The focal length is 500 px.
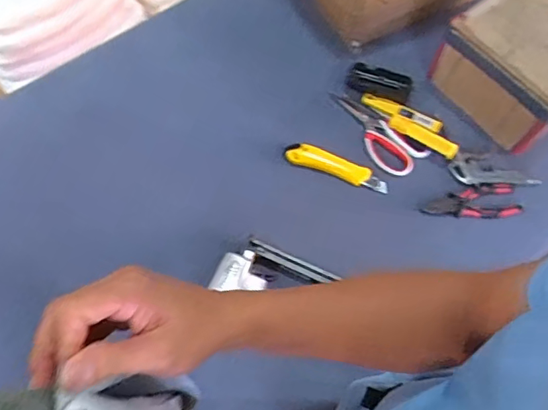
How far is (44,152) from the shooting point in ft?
2.501

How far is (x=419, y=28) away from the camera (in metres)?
0.872

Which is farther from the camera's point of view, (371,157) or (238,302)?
(371,157)

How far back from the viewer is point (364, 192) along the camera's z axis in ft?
2.602

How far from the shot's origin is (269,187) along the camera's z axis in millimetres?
790

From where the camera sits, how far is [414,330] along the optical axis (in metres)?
0.402

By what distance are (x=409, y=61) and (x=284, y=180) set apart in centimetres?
30.0

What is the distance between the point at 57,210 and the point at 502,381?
0.662 meters

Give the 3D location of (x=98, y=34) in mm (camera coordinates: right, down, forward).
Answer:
(-463, -449, 1329)

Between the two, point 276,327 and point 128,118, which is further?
point 128,118

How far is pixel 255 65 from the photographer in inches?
34.59

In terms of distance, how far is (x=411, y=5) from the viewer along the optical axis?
33.78 inches

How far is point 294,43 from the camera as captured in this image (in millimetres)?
884

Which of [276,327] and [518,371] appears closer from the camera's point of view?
[518,371]

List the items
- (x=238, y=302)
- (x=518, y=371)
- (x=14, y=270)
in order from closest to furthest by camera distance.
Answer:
(x=518, y=371) → (x=238, y=302) → (x=14, y=270)

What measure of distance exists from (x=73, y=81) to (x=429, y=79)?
1.927ft

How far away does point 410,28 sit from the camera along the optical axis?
882mm

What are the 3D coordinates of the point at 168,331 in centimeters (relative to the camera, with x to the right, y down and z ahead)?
(-6.7, 8.0, 31.9)

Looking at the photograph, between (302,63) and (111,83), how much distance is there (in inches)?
12.77

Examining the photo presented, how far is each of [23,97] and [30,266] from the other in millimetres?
261

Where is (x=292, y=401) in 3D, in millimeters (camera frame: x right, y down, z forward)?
(24, 261, 669)

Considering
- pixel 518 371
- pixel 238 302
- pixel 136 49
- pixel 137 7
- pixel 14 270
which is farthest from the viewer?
pixel 137 7

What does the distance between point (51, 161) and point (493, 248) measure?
2.260 ft
